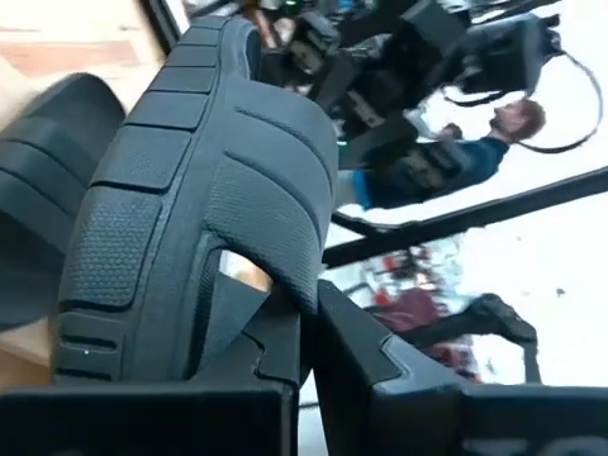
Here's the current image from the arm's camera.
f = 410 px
Input: how much behind the spot at (308, 203) is the spot at (32, 20)
Report lengths in cm. Roughly is fine.
Output: 30 cm.
Input: How far apart are the spot at (32, 20) and the point seen at (127, 226) in real space, point to point (cm)? Roughly is fine.
Output: 45 cm.
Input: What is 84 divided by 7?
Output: It is 12.
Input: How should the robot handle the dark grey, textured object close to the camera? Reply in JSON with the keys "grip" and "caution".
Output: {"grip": "hold it firmly but gently between the fingers", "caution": "move slowly so it does not slip or get bent"}
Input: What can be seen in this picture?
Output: There is a dark grey textured object up close, black gripper parts, black equipment with a cable, dark bars, and a person with reddish hair in a dark blue top in the blurry background.
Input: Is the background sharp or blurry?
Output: The background is blurry.
Input: Between the point seen at (127, 226) and the spot at (594, 218), which is further from where the shot was taken?
Output: The spot at (594, 218).
